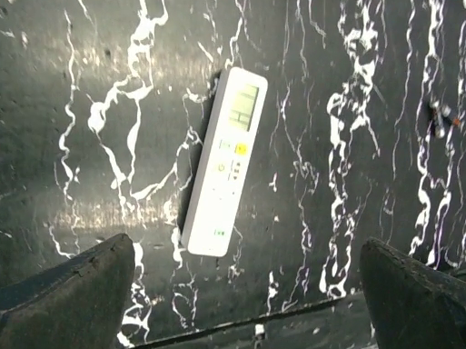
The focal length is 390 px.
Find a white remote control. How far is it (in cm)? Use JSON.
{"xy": [241, 92], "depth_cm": 30.7}
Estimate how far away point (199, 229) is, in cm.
31.0
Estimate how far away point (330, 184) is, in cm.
39.4
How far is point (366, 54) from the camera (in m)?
0.386
